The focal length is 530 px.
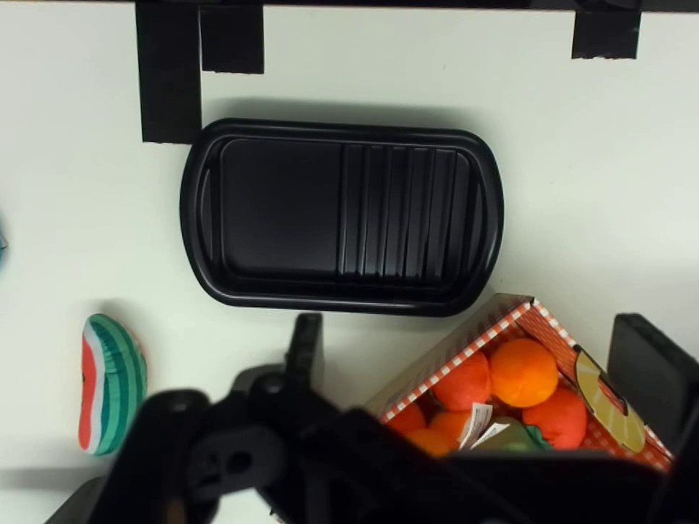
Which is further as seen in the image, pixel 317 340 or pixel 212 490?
pixel 317 340

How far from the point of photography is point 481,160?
41.7 centimetres

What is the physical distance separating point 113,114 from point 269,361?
0.247 metres

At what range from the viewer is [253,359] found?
0.491m

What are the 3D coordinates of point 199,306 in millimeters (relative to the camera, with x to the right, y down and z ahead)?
(-133, 39, 480)

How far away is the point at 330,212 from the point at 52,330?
0.278 meters

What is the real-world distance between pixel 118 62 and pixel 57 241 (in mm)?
162

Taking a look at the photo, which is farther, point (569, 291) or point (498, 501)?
point (569, 291)

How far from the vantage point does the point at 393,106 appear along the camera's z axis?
427mm

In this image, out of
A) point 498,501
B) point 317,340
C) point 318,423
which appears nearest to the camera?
point 498,501

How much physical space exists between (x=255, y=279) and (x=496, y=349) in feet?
0.707

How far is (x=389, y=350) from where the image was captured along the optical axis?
483mm

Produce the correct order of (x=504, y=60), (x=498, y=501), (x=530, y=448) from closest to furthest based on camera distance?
1. (x=498, y=501)
2. (x=504, y=60)
3. (x=530, y=448)

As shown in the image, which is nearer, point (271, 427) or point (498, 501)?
point (498, 501)

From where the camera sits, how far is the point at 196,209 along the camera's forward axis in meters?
0.432

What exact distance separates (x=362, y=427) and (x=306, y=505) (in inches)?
0.81

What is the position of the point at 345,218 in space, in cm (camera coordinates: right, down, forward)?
(-0.3, -3.6, 44.7)

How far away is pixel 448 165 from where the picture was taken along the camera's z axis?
1.411 ft

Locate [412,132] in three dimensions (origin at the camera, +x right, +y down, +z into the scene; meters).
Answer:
(0.049, -0.100, 0.413)

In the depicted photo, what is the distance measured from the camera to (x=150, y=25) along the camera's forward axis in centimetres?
41.8

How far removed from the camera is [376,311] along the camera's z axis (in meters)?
0.450

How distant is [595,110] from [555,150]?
42 mm

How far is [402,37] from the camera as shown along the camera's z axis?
0.412 meters
